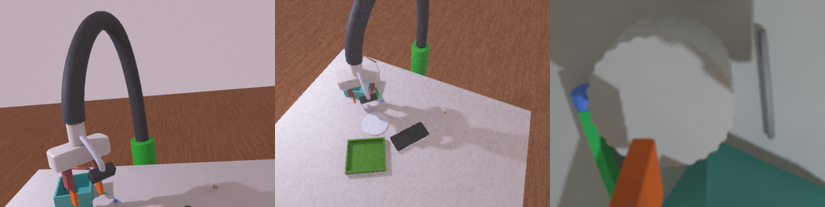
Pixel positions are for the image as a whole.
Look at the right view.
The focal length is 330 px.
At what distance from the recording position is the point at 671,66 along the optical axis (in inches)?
4.09

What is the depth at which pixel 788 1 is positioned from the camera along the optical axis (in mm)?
117

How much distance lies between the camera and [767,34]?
123 millimetres

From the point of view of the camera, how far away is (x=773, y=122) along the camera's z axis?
0.464 ft

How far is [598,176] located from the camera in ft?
0.557
